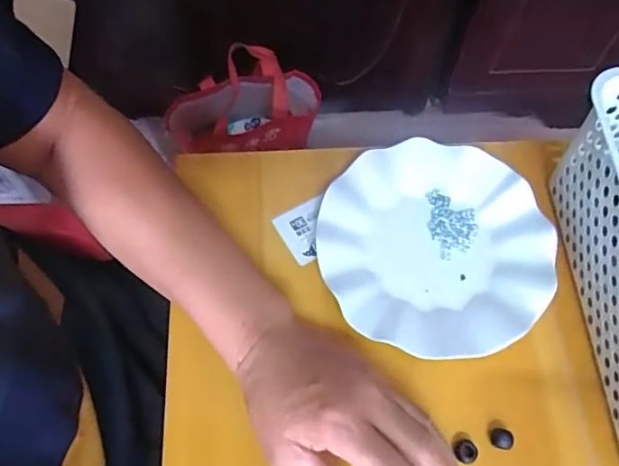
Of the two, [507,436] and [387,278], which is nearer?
[507,436]

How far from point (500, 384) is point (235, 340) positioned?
7.74 inches

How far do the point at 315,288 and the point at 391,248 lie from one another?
7.1 cm

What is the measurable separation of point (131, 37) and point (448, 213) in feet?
2.282

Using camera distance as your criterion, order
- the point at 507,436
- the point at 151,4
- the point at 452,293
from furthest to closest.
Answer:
the point at 151,4 → the point at 452,293 → the point at 507,436

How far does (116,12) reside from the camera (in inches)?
33.25

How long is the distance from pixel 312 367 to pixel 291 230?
0.473 feet

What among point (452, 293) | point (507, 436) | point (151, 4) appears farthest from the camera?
point (151, 4)

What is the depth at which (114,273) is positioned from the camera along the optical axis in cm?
44.9

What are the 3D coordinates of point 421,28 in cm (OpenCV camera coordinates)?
(23.2, -42.1, 106.9)

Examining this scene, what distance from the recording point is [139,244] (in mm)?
362

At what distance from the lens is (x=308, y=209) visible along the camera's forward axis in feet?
1.445

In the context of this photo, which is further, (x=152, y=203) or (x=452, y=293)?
(x=452, y=293)

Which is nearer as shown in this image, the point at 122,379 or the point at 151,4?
the point at 122,379

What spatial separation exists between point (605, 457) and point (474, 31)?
31.42 inches

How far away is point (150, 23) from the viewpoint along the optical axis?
86.3cm

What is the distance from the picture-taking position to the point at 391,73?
1.155 metres

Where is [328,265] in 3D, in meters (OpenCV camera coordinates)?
(0.015, 0.025, 0.400)

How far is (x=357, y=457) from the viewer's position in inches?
11.36

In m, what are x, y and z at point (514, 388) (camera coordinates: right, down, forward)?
(0.150, 0.114, 0.379)

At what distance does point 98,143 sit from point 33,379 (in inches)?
6.26

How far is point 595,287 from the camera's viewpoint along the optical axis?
379 millimetres

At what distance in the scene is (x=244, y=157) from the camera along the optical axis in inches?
18.63
